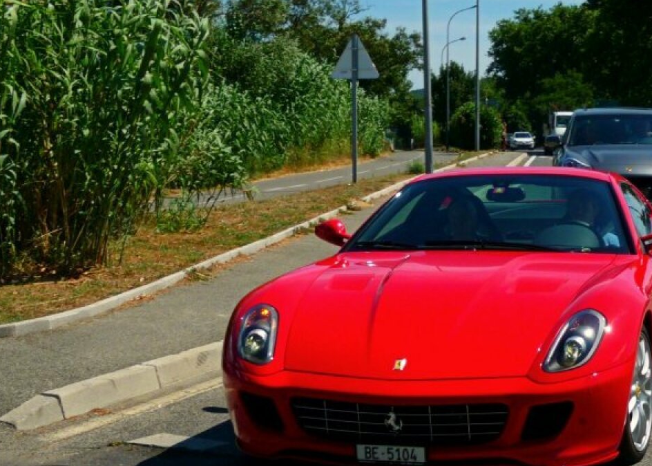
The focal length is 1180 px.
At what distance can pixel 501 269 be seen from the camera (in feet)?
18.2

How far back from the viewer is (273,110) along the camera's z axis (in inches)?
1465

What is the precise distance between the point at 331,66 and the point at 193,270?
114 ft

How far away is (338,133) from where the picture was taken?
4088 cm

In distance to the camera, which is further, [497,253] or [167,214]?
[167,214]

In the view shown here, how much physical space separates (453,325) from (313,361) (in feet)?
2.00

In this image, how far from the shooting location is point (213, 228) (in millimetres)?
15239

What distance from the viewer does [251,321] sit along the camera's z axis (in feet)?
17.3

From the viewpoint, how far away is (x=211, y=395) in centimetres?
697

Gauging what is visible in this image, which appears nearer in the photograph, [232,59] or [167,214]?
[167,214]

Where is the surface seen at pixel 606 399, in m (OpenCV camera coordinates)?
(1.13, 0.67, 4.76)

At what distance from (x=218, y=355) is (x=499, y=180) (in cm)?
234

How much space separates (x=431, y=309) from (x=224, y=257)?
7.54 m

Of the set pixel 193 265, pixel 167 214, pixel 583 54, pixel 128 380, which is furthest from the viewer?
pixel 583 54

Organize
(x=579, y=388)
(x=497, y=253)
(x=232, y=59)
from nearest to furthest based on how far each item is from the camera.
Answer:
(x=579, y=388), (x=497, y=253), (x=232, y=59)

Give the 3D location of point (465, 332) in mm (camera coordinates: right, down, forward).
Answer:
(583, 413, 4905)

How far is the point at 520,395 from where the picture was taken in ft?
15.1

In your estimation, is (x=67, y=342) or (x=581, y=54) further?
(x=581, y=54)

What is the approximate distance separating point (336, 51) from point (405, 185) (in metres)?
69.1

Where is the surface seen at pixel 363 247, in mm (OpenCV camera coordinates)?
(201, 76, 6289)

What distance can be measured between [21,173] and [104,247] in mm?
1056

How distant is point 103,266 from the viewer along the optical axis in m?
11.3

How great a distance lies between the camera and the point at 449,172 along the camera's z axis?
22.4 ft
